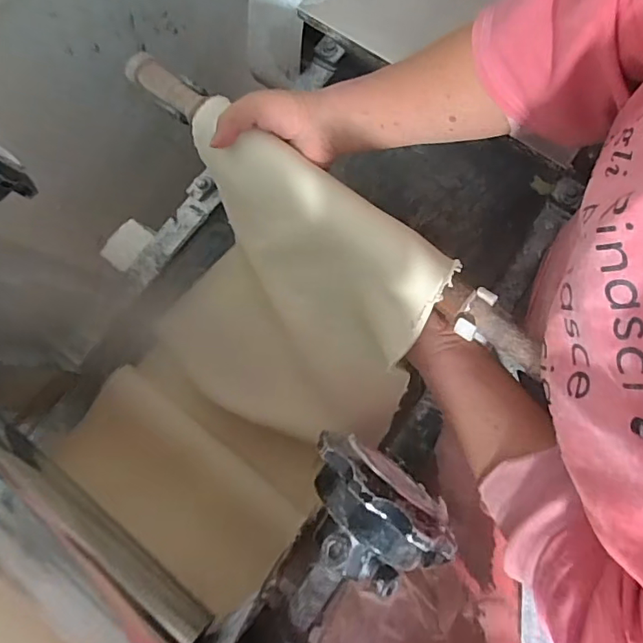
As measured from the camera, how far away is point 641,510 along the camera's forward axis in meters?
0.220

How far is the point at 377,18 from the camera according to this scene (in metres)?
0.458

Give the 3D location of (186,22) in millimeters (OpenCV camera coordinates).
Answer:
(-214, -487, 794)

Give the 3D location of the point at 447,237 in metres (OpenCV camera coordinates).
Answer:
(0.165, -0.110, 0.624)

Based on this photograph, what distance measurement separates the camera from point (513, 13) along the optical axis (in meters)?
0.283

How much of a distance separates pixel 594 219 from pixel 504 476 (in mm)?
205

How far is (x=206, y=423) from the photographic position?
62.7 cm

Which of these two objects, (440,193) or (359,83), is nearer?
(359,83)

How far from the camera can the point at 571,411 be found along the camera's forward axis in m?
0.265

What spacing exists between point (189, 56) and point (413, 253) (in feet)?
2.178

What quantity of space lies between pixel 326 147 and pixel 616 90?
248mm

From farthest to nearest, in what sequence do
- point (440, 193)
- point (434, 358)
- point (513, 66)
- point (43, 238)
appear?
point (43, 238), point (440, 193), point (434, 358), point (513, 66)

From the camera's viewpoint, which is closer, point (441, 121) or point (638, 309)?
point (638, 309)

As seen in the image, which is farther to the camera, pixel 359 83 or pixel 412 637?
pixel 359 83

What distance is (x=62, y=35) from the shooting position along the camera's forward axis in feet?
2.182

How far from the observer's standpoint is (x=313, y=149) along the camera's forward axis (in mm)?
439

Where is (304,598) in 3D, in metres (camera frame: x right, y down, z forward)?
(-0.003, 0.118, 0.262)

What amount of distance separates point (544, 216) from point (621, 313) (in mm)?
361

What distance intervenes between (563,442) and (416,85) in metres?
0.263

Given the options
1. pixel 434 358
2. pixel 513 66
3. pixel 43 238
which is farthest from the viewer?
pixel 43 238

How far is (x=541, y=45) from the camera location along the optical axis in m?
0.277

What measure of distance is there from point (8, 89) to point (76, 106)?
9.7 centimetres

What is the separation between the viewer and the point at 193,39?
0.828 m
